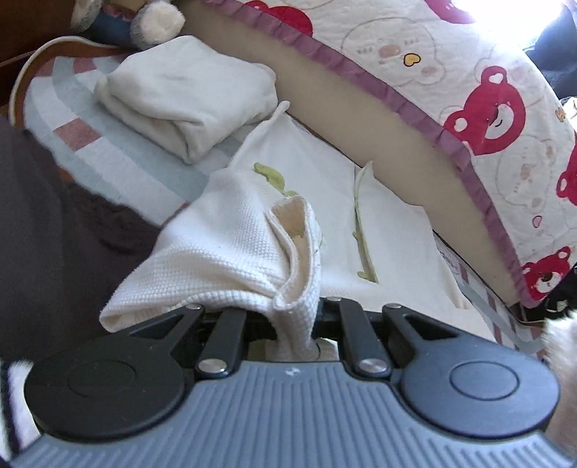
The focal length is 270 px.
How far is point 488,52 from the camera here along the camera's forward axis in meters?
0.40

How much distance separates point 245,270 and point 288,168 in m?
0.40

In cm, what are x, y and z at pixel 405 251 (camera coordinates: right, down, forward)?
(24.2, 3.7, 53.3)

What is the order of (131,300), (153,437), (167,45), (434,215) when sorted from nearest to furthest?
(153,437)
(131,300)
(167,45)
(434,215)

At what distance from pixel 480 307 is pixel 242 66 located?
33.88 inches

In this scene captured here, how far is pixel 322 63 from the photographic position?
0.56 metres

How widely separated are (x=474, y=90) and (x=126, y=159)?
0.71m

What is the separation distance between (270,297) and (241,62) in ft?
1.89

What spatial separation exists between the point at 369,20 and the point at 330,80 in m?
0.19

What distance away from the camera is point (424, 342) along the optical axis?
0.07 m

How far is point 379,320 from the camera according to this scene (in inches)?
3.66

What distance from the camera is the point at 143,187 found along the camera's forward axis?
1.025 ft

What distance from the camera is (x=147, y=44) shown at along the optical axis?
43.6 cm

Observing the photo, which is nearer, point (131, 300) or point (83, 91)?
point (131, 300)

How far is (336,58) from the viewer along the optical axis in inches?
21.14

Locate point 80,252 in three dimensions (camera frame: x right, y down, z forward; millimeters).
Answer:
(-185, 17, 193)

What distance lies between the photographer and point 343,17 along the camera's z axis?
47.1 centimetres

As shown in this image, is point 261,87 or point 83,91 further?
point 261,87

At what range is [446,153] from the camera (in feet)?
1.91

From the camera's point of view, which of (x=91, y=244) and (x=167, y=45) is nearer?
(x=91, y=244)

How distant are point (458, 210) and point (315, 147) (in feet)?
1.41

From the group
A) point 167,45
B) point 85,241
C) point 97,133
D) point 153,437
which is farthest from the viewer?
point 167,45

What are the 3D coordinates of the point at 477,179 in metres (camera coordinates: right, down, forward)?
(0.486, -0.140, 0.575)
